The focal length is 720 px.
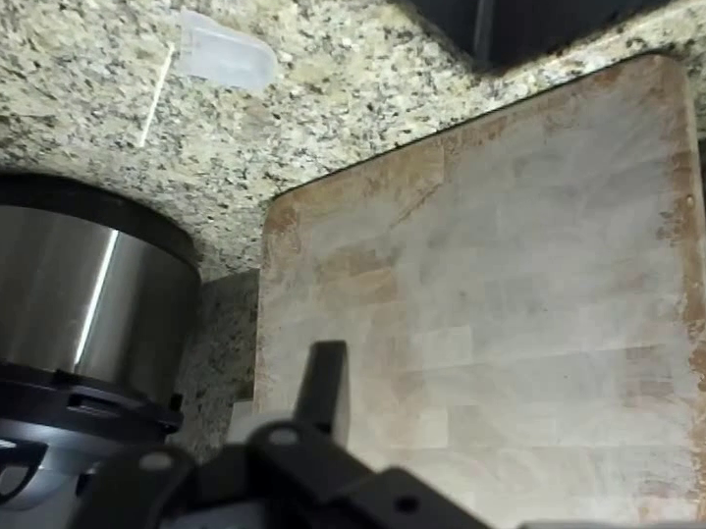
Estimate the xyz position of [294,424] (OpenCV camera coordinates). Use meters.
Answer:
(-0.010, 0.026, 0.119)

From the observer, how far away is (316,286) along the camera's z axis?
0.576m

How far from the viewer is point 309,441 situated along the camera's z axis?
0.113 metres

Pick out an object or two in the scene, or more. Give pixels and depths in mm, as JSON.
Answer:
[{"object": "pressure cooker", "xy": [49, 295], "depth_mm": 645}, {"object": "pale wooden cutting board", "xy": [505, 276], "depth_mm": 442}]

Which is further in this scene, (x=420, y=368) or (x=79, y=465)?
(x=79, y=465)

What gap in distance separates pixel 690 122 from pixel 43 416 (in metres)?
0.536

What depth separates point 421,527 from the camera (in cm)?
8.5

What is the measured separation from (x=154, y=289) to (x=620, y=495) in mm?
485

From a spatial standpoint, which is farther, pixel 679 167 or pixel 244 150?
pixel 244 150

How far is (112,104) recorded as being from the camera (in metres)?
0.558

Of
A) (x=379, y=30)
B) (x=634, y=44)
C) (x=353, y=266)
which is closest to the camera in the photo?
(x=634, y=44)

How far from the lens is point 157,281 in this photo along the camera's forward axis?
0.707m

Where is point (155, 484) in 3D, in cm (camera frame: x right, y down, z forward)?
(-2.7, 3.1, 10.2)

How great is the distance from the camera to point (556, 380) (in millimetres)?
400

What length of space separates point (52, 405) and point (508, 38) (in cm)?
46.4

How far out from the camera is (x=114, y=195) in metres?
0.701

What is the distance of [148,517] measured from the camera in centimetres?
9.5

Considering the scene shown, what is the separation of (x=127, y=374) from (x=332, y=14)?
1.289 feet
